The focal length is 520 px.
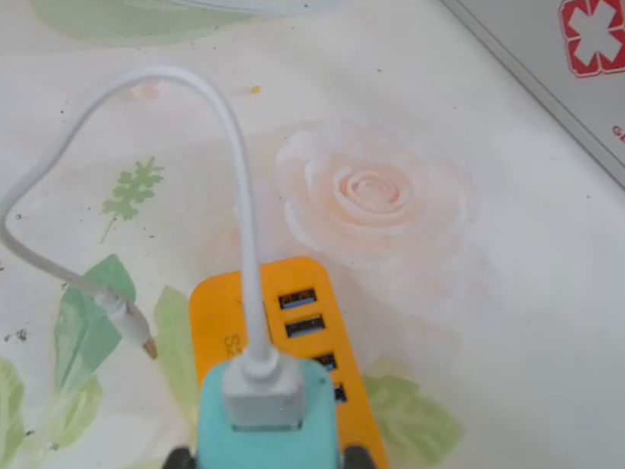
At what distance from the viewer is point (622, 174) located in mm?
238

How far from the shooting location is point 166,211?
0.230 meters

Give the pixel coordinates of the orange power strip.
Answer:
(302, 282)

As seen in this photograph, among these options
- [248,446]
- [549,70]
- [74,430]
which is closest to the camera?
[248,446]

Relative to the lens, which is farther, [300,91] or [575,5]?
[300,91]

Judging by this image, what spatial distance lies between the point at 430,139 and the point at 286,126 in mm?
71

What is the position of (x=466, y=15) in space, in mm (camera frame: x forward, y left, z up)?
(296, -88, 119)

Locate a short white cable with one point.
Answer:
[237, 172]

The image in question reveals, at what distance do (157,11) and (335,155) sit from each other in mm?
159

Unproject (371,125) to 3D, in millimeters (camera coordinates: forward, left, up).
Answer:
(258, -28, 52)

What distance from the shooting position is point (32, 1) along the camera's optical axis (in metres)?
0.318

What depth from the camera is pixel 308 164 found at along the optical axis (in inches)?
9.67

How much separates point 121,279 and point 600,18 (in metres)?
0.225

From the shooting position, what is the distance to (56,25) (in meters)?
0.304

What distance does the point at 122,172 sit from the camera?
241 millimetres

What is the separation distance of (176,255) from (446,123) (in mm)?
144

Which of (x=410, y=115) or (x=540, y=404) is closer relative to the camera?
(x=540, y=404)

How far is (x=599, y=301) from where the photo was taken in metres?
0.213

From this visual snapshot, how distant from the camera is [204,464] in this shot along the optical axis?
0.082 m
